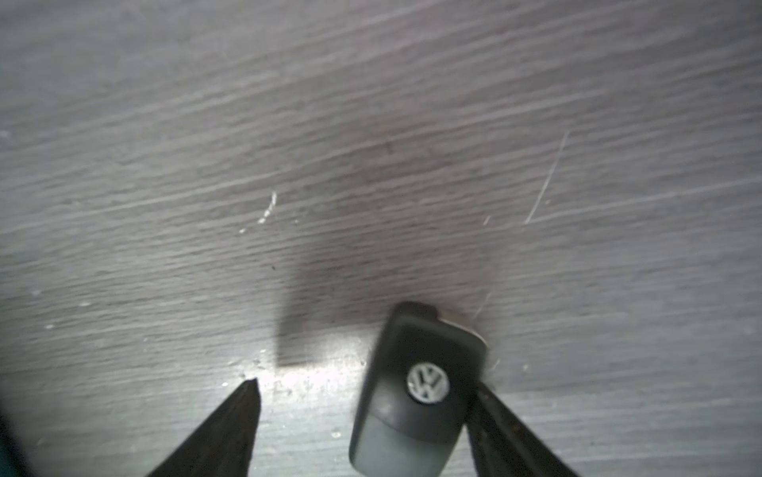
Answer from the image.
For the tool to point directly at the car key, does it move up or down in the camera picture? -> up
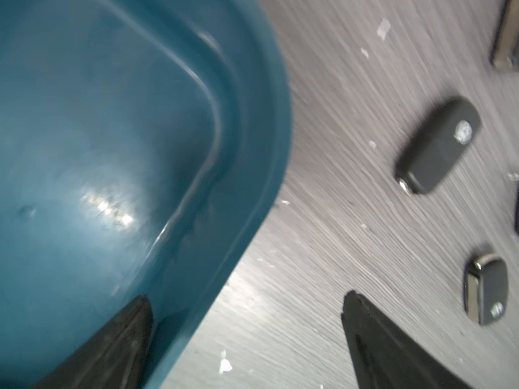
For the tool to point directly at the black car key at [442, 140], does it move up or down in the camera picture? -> up
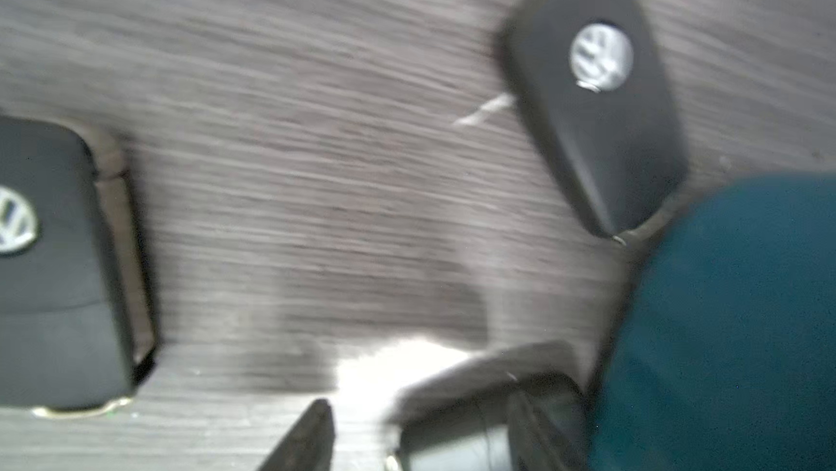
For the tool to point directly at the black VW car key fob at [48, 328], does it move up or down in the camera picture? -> up
